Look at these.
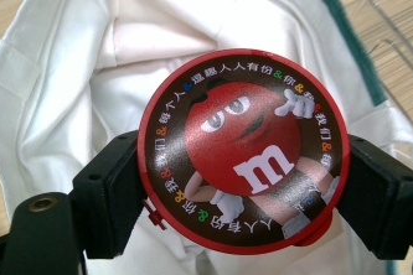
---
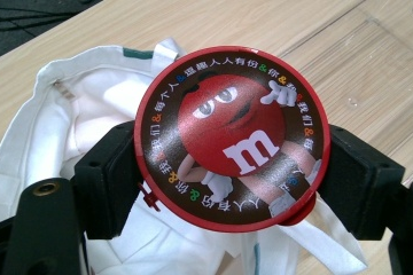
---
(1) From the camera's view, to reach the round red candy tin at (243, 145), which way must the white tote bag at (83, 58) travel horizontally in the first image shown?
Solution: right
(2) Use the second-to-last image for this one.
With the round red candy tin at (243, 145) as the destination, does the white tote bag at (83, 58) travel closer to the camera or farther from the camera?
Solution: closer
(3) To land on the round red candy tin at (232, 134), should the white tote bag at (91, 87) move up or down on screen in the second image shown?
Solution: down
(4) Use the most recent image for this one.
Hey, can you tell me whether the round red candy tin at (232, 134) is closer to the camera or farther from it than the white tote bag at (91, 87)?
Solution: closer
